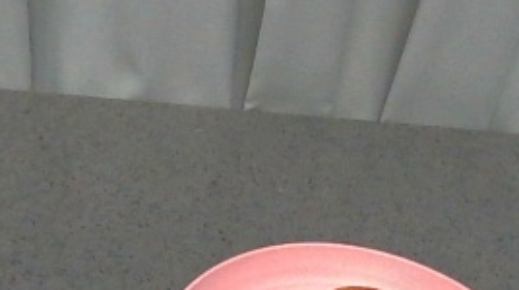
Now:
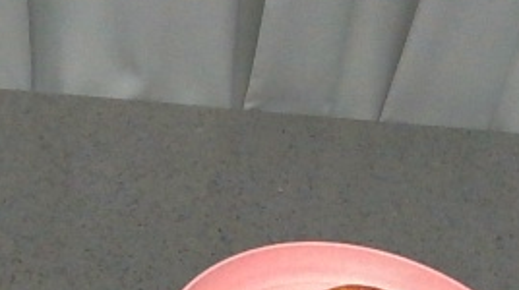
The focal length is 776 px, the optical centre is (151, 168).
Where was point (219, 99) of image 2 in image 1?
[219, 99]
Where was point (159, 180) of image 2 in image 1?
[159, 181]
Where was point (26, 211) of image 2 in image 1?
[25, 212]
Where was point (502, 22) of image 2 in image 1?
[503, 22]
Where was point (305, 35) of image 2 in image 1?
[305, 36]
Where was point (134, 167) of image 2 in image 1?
[134, 167]
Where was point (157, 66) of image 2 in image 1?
[157, 67]
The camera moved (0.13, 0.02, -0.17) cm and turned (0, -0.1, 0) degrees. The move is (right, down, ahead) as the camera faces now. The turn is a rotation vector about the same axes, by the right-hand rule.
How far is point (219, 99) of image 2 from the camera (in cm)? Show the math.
Match in image 1: (219, 99)
Lens distortion: small
Corrected for the turn = (219, 99) rotated by (0, 0.1, 0) degrees = (220, 99)
Disparity in x = 220 - 219 = 1 px, too small to triangulate
Depth by eye ≈ 73.0 cm
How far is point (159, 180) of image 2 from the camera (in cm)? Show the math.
Match in image 1: (159, 181)
Lens distortion: small
Corrected for the turn = (159, 181) rotated by (0, 0.1, 0) degrees = (160, 181)
Disparity in x = 160 - 159 = 1 px, too small to triangulate
Depth by eye ≈ 62.6 cm
